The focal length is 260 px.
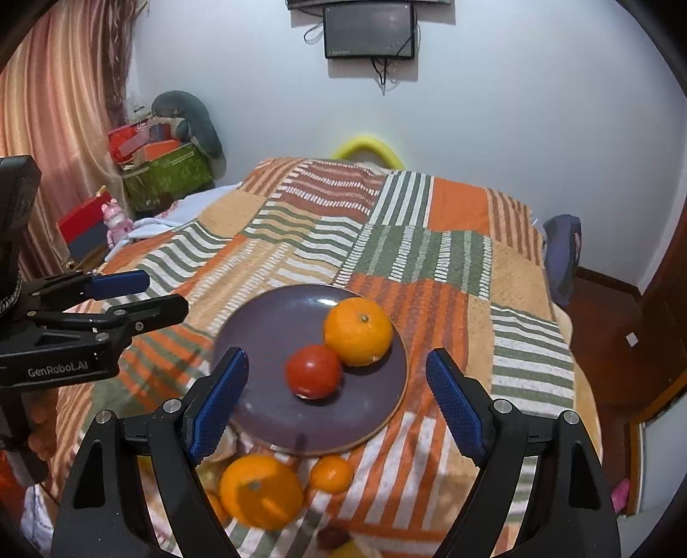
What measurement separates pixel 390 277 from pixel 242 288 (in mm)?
199

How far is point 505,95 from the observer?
761mm

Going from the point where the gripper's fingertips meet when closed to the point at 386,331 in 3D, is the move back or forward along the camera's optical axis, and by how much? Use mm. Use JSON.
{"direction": "forward", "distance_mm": 111}

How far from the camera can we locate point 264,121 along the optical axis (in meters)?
1.208

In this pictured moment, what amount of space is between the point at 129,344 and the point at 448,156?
4.317ft

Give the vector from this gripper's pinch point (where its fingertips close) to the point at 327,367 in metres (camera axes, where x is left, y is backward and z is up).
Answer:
(0.008, -0.082, -0.032)

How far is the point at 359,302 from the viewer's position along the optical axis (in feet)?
0.822

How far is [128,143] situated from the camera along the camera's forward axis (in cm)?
102.1

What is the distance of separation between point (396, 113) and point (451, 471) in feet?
4.187

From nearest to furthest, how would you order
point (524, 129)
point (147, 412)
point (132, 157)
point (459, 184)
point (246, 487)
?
point (246, 487), point (147, 412), point (459, 184), point (524, 129), point (132, 157)

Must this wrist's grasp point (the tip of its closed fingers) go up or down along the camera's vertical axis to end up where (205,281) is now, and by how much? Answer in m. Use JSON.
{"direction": "up", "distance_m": 0.041}

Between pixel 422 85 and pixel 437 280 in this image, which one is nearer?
pixel 437 280

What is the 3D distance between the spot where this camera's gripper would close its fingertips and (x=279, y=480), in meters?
0.110

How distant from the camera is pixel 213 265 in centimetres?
36.5

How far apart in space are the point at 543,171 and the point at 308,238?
1.247 meters

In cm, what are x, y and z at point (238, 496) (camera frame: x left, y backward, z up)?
(6.7, -13.1, -14.7)

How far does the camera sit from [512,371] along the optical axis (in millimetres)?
232

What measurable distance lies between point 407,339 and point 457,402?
0.660ft

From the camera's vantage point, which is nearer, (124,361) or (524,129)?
(124,361)

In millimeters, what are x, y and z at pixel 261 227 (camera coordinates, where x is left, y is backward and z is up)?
(128, -441, 98)

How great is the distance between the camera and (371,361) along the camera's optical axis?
0.235 meters

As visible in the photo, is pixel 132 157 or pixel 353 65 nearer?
pixel 353 65

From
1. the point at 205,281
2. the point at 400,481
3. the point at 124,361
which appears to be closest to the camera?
the point at 400,481

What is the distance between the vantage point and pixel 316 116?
112.9 cm

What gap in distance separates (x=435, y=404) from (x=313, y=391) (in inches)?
4.53

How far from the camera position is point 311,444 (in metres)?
0.188

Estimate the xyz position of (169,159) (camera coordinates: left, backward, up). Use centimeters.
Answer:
(92.2, -114.7, 69.6)
